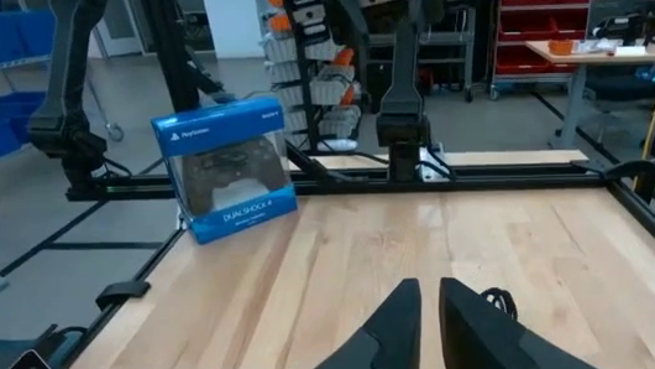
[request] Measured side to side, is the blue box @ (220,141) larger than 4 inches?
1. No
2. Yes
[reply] 2. Yes
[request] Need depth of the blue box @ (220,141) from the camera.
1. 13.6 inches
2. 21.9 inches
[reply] 2. 21.9 inches
